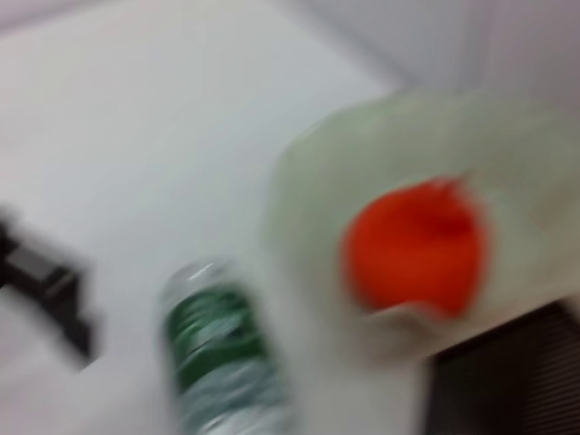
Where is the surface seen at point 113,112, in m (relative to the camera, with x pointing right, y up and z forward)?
(-0.157, 0.094, 0.645)

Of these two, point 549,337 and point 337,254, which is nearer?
point 549,337

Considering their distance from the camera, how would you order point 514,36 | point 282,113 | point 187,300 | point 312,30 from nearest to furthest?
point 187,300
point 514,36
point 282,113
point 312,30

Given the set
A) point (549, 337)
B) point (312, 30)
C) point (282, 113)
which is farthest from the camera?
point (312, 30)

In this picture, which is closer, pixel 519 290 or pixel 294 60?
pixel 519 290

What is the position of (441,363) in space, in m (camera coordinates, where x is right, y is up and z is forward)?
(0.063, -0.061, 0.302)

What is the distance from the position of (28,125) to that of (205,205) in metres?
0.20

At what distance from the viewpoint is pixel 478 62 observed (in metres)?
0.56

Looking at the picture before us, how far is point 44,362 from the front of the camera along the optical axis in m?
0.45

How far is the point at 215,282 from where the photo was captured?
40.5 cm

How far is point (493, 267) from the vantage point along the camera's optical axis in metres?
0.48

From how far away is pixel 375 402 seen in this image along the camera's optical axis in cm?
41.5

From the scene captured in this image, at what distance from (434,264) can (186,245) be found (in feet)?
0.61

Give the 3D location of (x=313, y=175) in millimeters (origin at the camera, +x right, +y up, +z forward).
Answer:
(16, 29, 497)

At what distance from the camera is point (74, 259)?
514mm

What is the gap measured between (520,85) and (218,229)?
0.24m

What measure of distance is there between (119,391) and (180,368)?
76 millimetres

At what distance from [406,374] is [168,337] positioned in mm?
141

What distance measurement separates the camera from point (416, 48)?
2.020ft

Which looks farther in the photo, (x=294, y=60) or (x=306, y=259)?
(x=294, y=60)

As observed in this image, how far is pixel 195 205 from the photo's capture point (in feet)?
1.80

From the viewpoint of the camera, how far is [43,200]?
0.56 meters

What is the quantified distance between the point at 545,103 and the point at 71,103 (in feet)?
1.32
